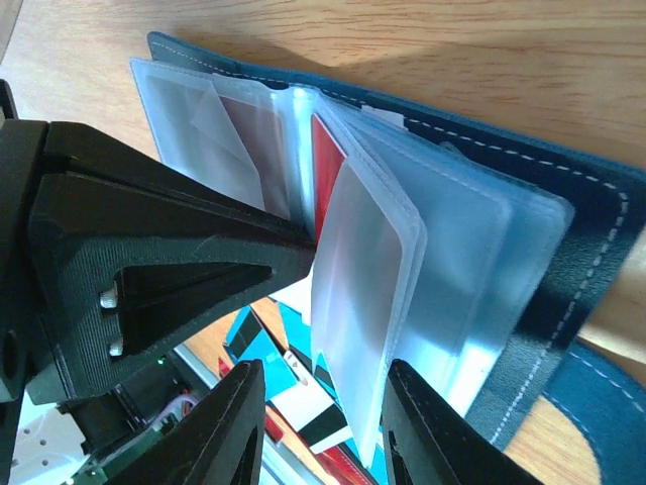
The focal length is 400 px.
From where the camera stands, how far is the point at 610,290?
0.075 meters

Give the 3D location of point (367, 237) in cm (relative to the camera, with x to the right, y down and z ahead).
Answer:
(1.0, 0.0, 8.6)

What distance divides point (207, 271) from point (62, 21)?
0.191 meters

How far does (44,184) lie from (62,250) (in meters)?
0.017

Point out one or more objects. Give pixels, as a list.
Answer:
- raised clear sleeve leaf (363,283)

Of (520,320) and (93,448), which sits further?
(93,448)

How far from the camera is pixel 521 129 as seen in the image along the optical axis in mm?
72

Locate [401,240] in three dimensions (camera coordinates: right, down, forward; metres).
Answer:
(0.015, 0.000, 0.074)

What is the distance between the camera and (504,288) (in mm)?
80

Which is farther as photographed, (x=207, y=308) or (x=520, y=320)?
(x=207, y=308)

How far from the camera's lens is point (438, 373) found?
103 millimetres

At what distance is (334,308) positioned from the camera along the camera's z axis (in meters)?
0.115

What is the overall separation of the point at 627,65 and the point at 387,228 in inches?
1.75

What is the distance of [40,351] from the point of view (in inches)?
3.64

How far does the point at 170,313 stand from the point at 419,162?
88 mm

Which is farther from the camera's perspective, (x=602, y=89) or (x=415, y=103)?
(x=415, y=103)

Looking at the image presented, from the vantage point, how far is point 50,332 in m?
0.090

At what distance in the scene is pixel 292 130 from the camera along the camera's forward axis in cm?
10.9
